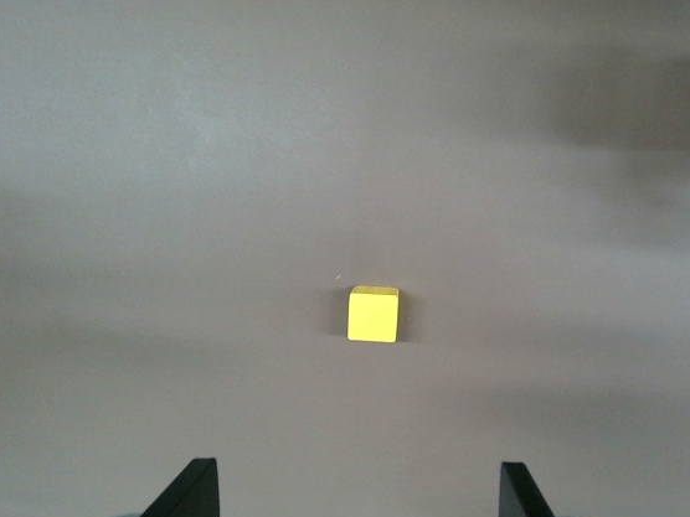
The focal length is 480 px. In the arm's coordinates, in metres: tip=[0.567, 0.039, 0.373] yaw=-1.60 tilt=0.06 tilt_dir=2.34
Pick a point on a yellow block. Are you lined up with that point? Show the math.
Yellow block: at (371, 304)
Spot straight below the gripper: (395, 307)
Error right in the image ≈ -0.024 m
Error up in the image ≈ 0.003 m
Image right, in the arm's axes = (cos(yaw), sin(yaw)) = (cos(-1.60), sin(-1.60)) = (-0.029, -1.000)
Image up, in the arm's axes = (-sin(yaw), cos(yaw)) = (1.000, -0.029)
Move = error right · image right + error up · image up = -0.024 · (-0.029, -1.000) + 0.003 · (1.000, -0.029) = (0.004, 0.024) m
New position = tip + move = (0.567, 0.039) + (0.004, 0.024) = (0.571, 0.063) m
Length of the move = √(0.004² + 0.024²) = 0.024 m
Lined up (within 0.02 m)? 0.024 ≥ 0.02, so no
